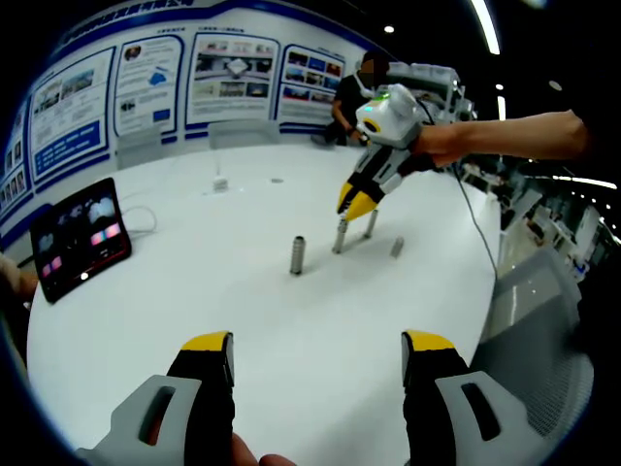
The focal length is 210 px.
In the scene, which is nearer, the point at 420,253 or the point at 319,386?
the point at 319,386

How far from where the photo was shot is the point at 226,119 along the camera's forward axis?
5.613ft

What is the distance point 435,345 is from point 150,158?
1.972m

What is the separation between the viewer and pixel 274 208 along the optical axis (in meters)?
0.428

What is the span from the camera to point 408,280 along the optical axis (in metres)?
0.294

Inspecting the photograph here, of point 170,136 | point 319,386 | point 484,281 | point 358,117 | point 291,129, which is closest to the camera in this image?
point 319,386

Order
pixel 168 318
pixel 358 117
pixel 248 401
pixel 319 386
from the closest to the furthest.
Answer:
1. pixel 248 401
2. pixel 319 386
3. pixel 168 318
4. pixel 358 117

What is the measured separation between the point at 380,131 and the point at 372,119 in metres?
0.020

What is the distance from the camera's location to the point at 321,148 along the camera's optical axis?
3.880ft

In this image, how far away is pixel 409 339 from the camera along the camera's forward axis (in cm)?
9.1

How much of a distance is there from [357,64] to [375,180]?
10.137 ft

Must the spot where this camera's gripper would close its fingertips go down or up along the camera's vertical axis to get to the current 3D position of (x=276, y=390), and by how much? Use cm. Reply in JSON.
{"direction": "down", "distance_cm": 7.8}

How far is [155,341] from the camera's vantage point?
0.496ft

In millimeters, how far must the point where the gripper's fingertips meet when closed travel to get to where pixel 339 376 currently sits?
92

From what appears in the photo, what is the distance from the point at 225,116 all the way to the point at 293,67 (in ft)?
3.193

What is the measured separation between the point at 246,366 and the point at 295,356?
0.049m

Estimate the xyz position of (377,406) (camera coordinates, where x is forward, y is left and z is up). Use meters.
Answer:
(0.139, -0.059, -0.157)

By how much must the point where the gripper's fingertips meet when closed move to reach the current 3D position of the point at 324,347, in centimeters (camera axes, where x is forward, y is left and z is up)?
(7.7, -0.7, -5.4)

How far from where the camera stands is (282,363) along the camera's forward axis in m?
0.171

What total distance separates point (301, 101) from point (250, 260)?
96.64 inches

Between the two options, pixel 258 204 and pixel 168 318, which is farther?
pixel 258 204

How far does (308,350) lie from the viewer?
18.6cm

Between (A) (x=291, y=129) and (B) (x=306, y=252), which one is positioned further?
(A) (x=291, y=129)

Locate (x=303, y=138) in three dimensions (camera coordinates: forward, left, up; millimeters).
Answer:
(2413, 145, 1277)

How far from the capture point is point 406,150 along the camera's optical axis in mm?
232

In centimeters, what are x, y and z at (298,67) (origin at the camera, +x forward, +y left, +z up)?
(176.6, 18.7, 196.9)

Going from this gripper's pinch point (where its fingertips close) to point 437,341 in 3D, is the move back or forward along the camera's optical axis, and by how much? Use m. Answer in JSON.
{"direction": "back", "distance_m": 0.033}
